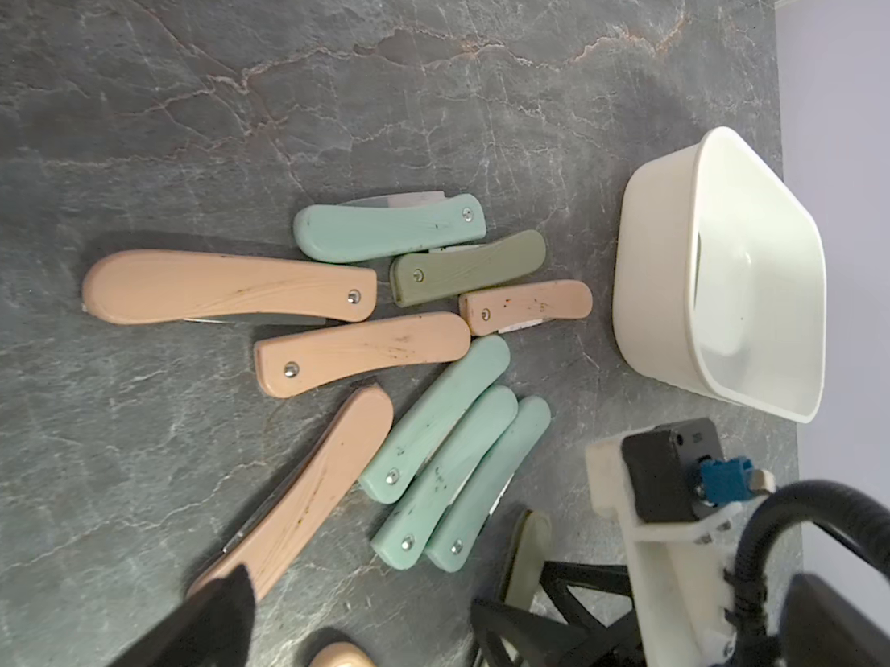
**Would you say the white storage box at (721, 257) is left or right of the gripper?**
Looks like right.

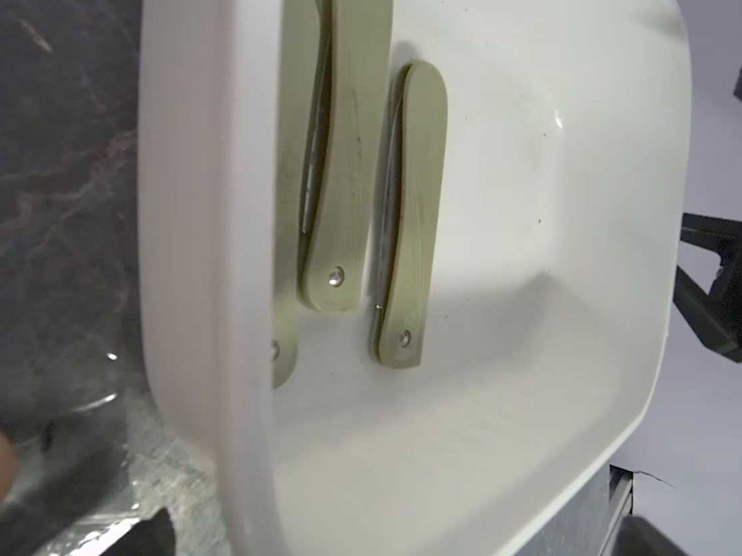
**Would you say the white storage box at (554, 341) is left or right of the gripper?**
Looks like right.

